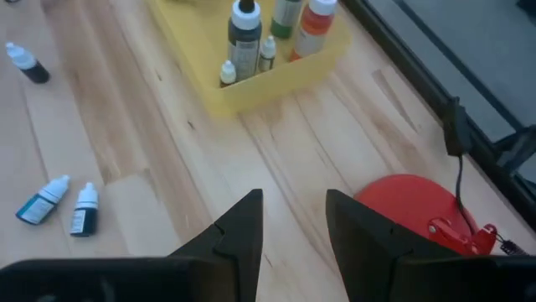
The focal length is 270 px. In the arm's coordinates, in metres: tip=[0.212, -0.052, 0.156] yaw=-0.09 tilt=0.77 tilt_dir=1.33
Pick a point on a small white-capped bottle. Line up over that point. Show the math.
Small white-capped bottle: at (34, 212)
Going straight down, the gripper lands at: (253, 239)
Error right in the image ≈ -0.193 m
Error up in the image ≈ 0.017 m
Image right, in the arm's axes = (cos(yaw), sin(yaw)) = (cos(-0.09), sin(-0.09)) = (0.996, -0.090)
Image up, in the arm's axes = (-sin(yaw), cos(yaw)) = (0.090, 0.996)
Move = error right × image right + error up × image up = -0.193 × (0.996, -0.090) + 0.017 × (0.090, 0.996) = (-0.191, 0.034) m
Target = tip + move = (0.212, -0.052) + (-0.191, 0.034) = (0.021, -0.018) m
Distance to move = √((-0.191)² + 0.034²) = 0.194 m
Lined up before the move (within 0.02 m)? 0.194 ≥ 0.02, so no
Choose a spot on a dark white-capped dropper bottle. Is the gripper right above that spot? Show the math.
Dark white-capped dropper bottle: at (25, 61)
Going straight down, the gripper lands at: (253, 239)
Error right in the image ≈ -0.241 m
Error up in the image ≈ 0.165 m
Image right, in the arm's axes = (cos(yaw), sin(yaw)) = (cos(-0.09), sin(-0.09)) = (0.996, -0.090)
Image up, in the arm's axes = (-sin(yaw), cos(yaw)) = (0.090, 0.996)
Move = error right × image right + error up × image up = -0.241 × (0.996, -0.090) + 0.165 × (0.090, 0.996) = (-0.225, 0.186) m
Target = tip + move = (0.212, -0.052) + (-0.225, 0.186) = (-0.013, 0.134) m
Distance to move = √((-0.225)² + 0.186²) = 0.292 m
Lined up (within 0.02 m)? 0.292 ≥ 0.02, so no
